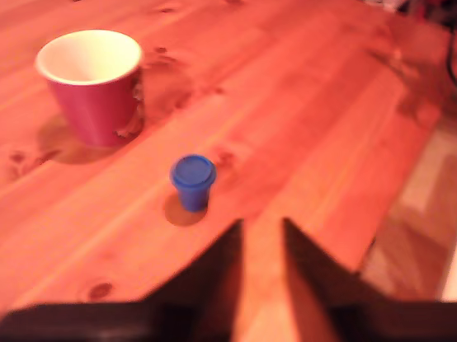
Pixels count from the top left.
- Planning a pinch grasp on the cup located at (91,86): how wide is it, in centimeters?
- 8 cm
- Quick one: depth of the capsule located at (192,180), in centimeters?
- 29 cm
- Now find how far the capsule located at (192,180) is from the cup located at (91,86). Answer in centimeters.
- 11 cm
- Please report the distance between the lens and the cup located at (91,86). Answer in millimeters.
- 294 mm
